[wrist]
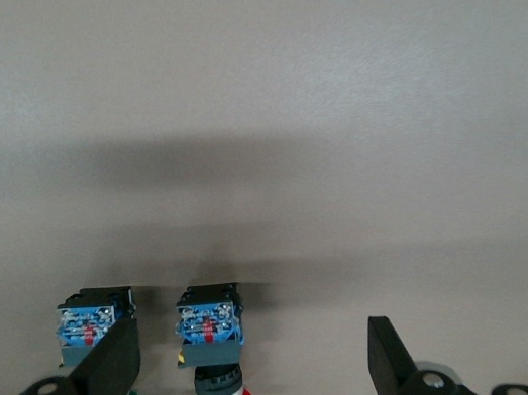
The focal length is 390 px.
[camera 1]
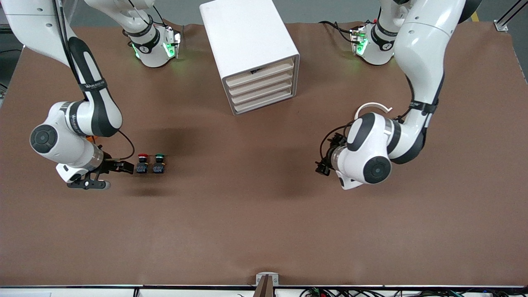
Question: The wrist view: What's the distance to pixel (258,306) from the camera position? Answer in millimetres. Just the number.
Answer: 258

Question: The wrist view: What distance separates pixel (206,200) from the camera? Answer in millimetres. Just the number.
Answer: 245

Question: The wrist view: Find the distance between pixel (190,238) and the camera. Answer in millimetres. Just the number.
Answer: 251

